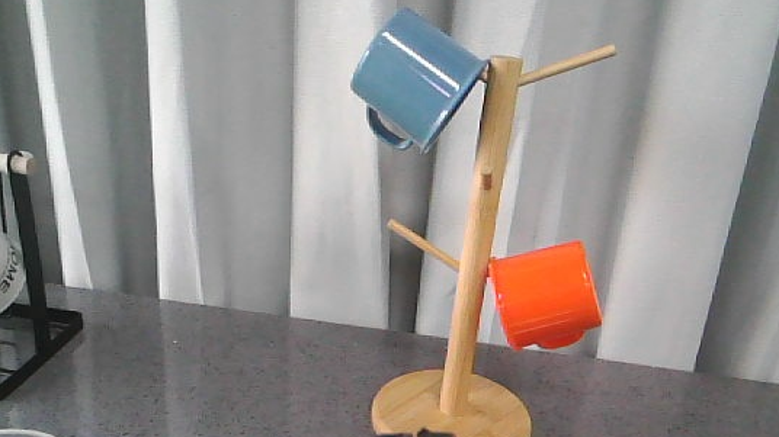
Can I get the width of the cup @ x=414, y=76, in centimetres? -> The cup @ x=414, y=76: about 6.9 centimetres.
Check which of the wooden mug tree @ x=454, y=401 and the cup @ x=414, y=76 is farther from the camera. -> The wooden mug tree is the more distant one.
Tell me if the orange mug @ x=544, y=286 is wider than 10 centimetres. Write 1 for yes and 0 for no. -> 0
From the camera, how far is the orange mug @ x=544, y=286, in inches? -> Approximately 19.7 inches.
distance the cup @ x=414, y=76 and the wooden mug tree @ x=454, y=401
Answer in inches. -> ~10.0 inches
